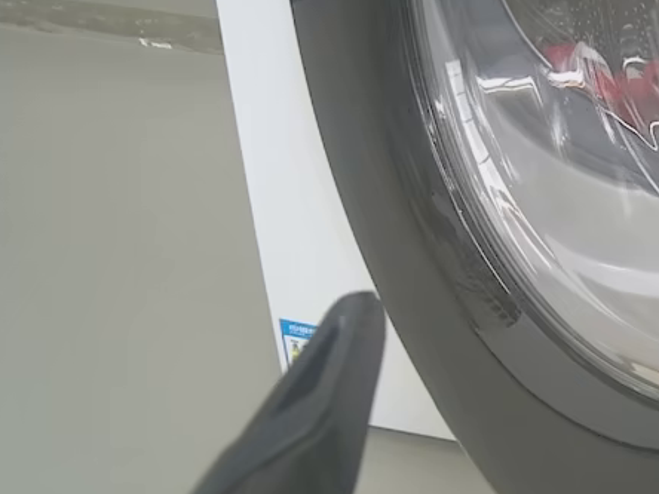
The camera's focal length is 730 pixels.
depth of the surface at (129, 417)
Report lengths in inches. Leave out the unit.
31
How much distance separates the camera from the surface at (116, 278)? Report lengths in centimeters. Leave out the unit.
96
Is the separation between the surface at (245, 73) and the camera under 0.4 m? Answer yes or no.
No.
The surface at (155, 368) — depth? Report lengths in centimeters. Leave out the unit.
83
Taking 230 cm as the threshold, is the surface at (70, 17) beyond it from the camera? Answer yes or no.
No.
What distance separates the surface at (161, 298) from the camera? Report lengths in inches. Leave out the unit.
36
